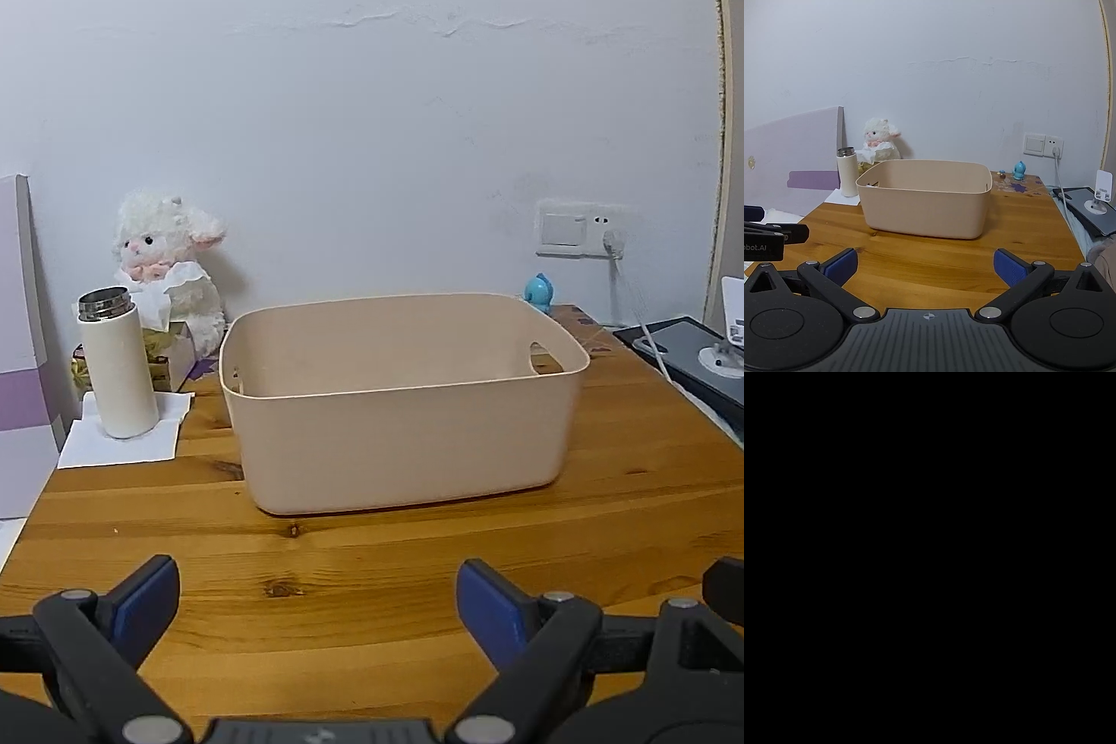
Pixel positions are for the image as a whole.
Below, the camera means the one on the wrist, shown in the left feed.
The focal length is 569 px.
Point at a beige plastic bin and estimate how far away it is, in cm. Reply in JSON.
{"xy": [407, 421], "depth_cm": 40.3}
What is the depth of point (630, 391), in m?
0.613
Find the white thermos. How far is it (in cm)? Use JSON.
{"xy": [118, 365], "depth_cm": 54.5}
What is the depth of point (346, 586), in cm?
39.4
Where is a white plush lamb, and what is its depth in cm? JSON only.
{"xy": [168, 262], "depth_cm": 70.6}
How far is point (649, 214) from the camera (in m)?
0.816
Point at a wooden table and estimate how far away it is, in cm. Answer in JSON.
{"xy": [320, 581], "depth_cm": 40.2}
